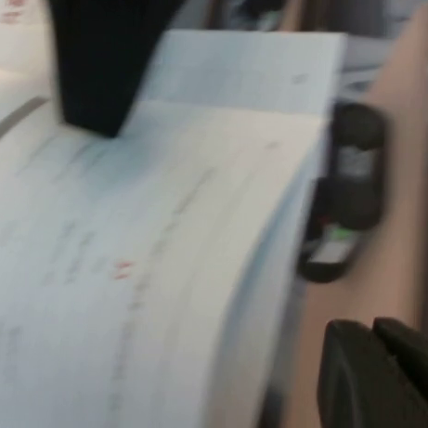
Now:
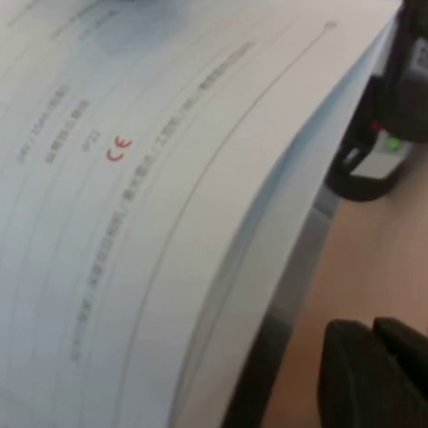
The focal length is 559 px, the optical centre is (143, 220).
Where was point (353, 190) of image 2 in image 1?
[318, 274]
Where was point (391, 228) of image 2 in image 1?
[352, 303]
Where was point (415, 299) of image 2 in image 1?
hidden
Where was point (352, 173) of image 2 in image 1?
[313, 260]
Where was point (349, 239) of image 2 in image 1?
[320, 316]
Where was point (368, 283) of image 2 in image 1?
hidden
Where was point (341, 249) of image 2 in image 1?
[315, 324]
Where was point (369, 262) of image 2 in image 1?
hidden
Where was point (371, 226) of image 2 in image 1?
[336, 303]
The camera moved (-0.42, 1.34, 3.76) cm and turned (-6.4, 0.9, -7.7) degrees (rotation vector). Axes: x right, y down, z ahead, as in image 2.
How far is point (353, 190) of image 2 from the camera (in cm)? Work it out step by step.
Match in image 1: (318, 274)
Lens distortion: small
With the camera's turn undone = (318, 274) rotated by (6.4, -0.9, 7.7) degrees = (303, 234)
Disparity in x = 303 − 353 = -50 px
Pixels from centre = 303 − 143 = 160 px
Depth = (focal length × move right − pixels from centre × move ahead) ÷ disparity = (559 × (-0.42) − 160 × 3.76) ÷ (-50) = (-234.78 − 601.6) ÷ (-50) = -836.38 ÷ (-50) = 16.7 cm
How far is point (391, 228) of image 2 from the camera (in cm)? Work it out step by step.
Match in image 1: (352, 303)
Lens distortion: small
With the camera's turn undone = (352, 303) rotated by (6.4, -0.9, 7.7) degrees = (331, 266)
Disparity in x = 331 − 391 = -60 px
Pixels from centre = 331 − 143 = 188 px
Depth = (focal length × move right − pixels from centre × move ahead) ÷ disparity = (559 × (-0.42) − 188 × 3.76) ÷ (-60) = (-234.78 − 706.88) ÷ (-60) = -941.66 ÷ (-60) = 15.7 cm
